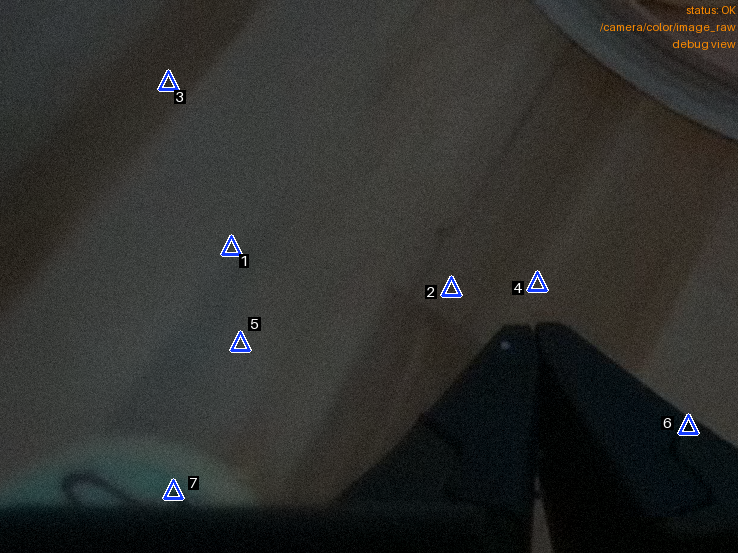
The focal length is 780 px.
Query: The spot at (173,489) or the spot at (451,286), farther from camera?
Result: The spot at (451,286) lies farther out.
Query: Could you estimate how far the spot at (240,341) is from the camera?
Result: Looks like 243 mm.
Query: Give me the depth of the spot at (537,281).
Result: Close to 251 mm.
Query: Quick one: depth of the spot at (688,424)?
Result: Estimated at 72 mm.
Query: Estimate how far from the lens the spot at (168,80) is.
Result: It's 263 mm away.
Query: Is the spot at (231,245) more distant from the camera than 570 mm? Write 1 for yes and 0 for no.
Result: 0
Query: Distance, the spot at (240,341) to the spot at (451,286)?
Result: ~67 mm
